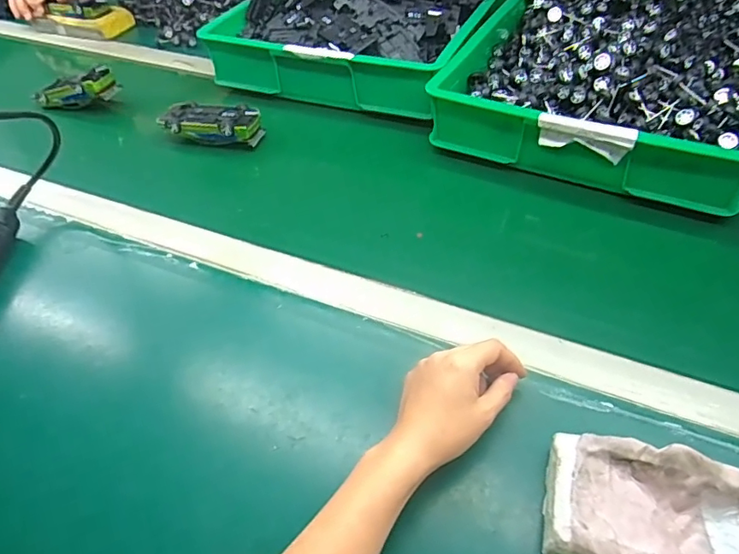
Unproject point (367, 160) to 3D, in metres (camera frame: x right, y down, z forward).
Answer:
(-0.002, -0.157, 0.705)

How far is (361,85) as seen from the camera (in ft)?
2.302

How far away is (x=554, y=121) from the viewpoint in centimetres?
54.8

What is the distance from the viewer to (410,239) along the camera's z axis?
1.843ft

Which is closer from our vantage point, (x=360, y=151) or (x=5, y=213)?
(x=5, y=213)

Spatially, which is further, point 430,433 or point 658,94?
point 658,94

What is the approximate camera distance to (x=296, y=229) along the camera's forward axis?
60.0 centimetres

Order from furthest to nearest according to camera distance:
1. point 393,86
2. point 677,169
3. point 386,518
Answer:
point 393,86, point 677,169, point 386,518

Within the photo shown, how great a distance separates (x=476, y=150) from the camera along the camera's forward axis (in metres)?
0.641

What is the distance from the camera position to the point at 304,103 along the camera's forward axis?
0.788 m

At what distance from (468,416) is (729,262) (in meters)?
0.367

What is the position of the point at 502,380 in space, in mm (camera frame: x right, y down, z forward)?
(102, 79, 397)

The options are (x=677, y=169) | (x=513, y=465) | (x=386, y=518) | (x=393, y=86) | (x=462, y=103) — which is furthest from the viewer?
(x=393, y=86)

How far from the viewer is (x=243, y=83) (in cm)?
77.4

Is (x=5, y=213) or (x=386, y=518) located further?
(x=5, y=213)

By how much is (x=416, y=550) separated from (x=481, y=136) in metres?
0.457

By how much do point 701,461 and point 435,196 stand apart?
1.345ft

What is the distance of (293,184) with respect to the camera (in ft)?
2.281

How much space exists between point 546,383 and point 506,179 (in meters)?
0.295

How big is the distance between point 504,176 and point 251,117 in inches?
13.07

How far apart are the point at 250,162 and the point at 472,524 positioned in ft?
1.826

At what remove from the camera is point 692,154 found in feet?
1.673

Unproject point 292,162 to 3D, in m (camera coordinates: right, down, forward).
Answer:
(-0.106, -0.159, 0.732)
